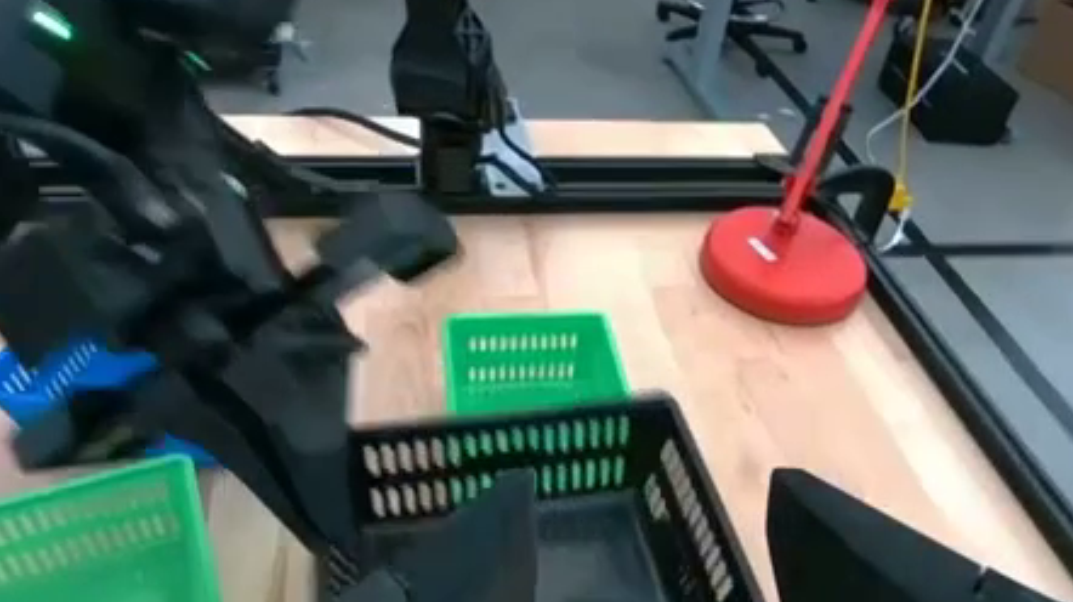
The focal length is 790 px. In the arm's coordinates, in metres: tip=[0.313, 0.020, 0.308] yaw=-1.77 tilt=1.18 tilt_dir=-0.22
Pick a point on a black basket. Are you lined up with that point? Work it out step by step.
Black basket: at (646, 588)
Spot straight below the gripper: below the picture
Offset right in the picture ≈ 0.045 m
Offset up in the picture ≈ 0.165 m
Picture right, in the arm's axes = (cos(yaw), sin(yaw)) = (cos(-1.77), sin(-1.77)) = (-0.198, -0.980)
Picture up, in the arm's axes = (-sin(yaw), cos(yaw)) = (0.980, -0.198)
Move = offset right · picture right + offset up · picture up = 0.045 · (-0.198, -0.980) + 0.165 · (0.980, -0.198) = (0.153, -0.077) m
New position = tip + move = (0.313, 0.020) + (0.153, -0.077) = (0.466, -0.057) m
Distance to move = √(0.153² + (-0.077)²) = 0.171 m
Lined up (within 0.02 m)? 0.171 ≥ 0.02, so no
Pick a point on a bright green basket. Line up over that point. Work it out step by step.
Bright green basket: at (64, 571)
Spot straight below the gripper: below the picture
Offset right in the picture ≈ -0.269 m
Offset up in the picture ≈ 0.162 m
Picture right, in the arm's axes = (cos(yaw), sin(yaw)) = (cos(-1.77), sin(-1.77)) = (-0.198, -0.980)
Picture up, in the arm's axes = (-sin(yaw), cos(yaw)) = (0.980, -0.198)
Move = offset right · picture right + offset up · picture up = -0.269 · (-0.198, -0.980) + 0.162 · (0.980, -0.198) = (0.212, 0.232) m
New position = tip + move = (0.313, 0.020) + (0.212, 0.232) = (0.525, 0.252) m
Distance to move = √(0.212² + 0.232²) = 0.314 m
Lined up to begin with (within 0.02 m)? 0.314 ≥ 0.02, so no
